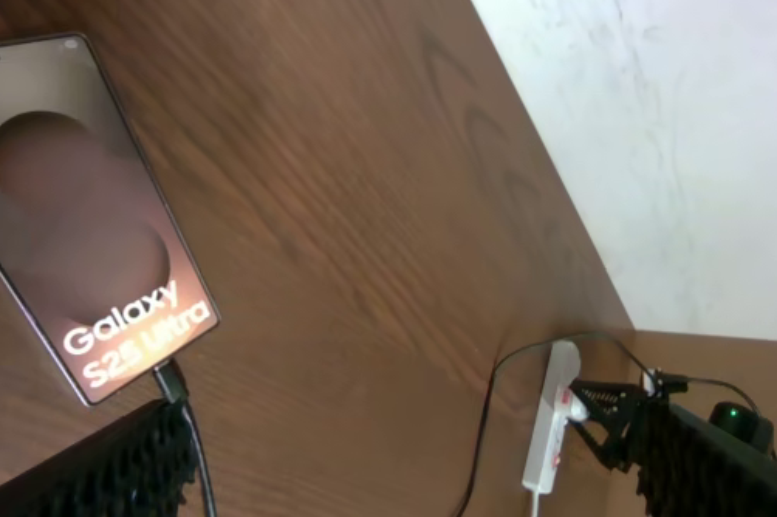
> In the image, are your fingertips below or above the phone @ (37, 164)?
Below.
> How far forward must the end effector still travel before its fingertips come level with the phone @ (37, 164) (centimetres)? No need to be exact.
Around 14 cm.
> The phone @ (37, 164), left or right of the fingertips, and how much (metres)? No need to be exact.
Left 0.17 m.
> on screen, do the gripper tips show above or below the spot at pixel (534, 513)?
Above.
